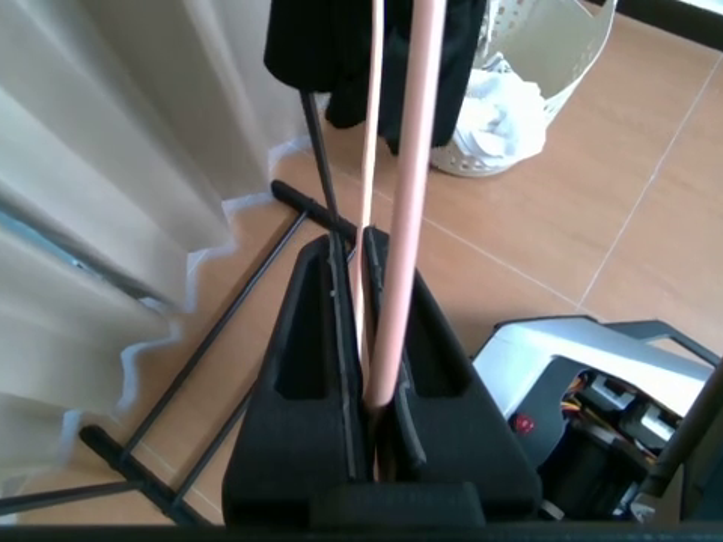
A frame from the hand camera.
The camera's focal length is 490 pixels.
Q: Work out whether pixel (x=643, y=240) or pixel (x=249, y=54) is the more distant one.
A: pixel (x=643, y=240)
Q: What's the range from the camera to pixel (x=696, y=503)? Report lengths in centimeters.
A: 28.9
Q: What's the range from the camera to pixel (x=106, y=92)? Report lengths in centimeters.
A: 66.0
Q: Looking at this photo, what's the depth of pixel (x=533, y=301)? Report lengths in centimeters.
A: 119.0
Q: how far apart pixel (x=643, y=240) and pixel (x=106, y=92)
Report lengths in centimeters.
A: 118.2
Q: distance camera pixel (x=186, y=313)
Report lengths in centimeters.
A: 121.1
